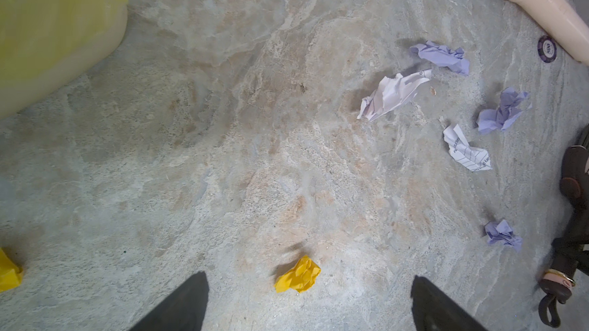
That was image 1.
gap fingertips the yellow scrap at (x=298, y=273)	13.4cm
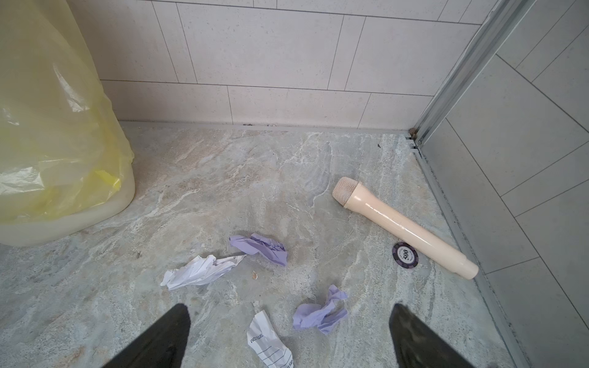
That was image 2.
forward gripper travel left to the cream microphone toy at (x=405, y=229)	20.6cm
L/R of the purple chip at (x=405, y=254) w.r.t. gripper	Right
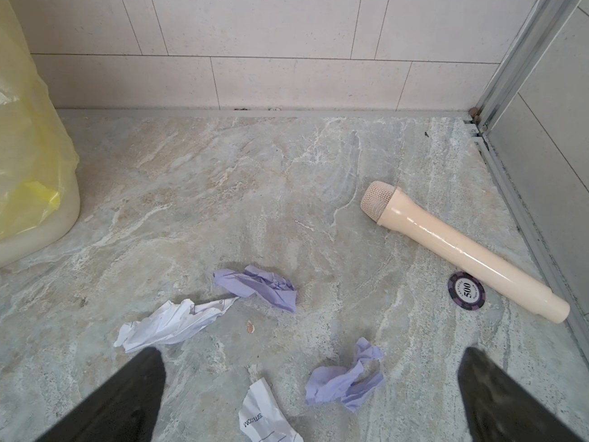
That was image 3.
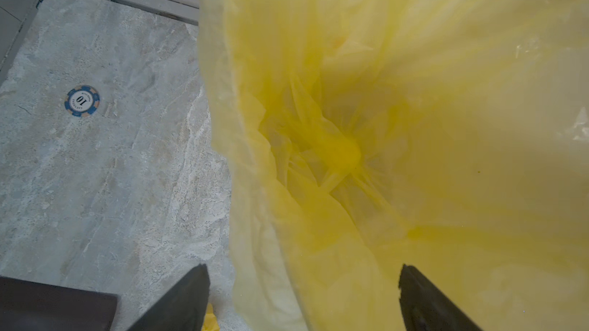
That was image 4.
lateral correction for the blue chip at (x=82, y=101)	Left
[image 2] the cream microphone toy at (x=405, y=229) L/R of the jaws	Right
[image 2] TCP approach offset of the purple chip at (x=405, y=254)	19.3cm
